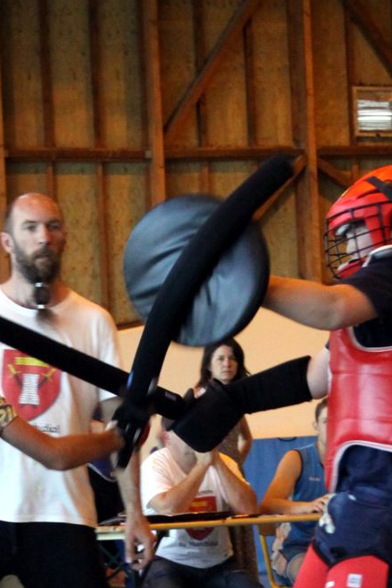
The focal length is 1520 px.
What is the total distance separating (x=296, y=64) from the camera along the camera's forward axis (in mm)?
20628

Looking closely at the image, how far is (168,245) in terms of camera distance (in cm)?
344

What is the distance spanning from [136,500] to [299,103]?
15.9m

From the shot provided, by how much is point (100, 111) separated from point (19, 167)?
4.40 feet

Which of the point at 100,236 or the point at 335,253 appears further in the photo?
the point at 100,236

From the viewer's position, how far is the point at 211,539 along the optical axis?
7.89 meters

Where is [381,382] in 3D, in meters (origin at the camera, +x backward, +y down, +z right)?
(-3.89, 0.23, 0.47)

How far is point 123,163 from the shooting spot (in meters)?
19.9

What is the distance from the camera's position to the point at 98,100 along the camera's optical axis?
19929 millimetres

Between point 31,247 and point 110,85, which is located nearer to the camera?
point 31,247

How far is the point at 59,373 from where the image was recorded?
5741 millimetres

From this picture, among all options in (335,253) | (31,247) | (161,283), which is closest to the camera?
(161,283)

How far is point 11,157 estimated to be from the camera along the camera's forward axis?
63.7 ft

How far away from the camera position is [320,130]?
2073 cm

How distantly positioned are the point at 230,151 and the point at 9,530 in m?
15.1

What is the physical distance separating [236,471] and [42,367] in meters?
2.54

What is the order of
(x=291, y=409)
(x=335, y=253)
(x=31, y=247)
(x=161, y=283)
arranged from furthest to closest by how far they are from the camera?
1. (x=291, y=409)
2. (x=31, y=247)
3. (x=335, y=253)
4. (x=161, y=283)

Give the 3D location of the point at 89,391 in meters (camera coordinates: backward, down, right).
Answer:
(-5.88, 0.38, -0.41)

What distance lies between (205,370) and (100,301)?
12.3 metres

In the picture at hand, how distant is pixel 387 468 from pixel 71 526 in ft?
5.82

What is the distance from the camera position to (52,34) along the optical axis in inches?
783

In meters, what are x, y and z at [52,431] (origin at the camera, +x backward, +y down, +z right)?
(-5.74, 0.52, -0.54)
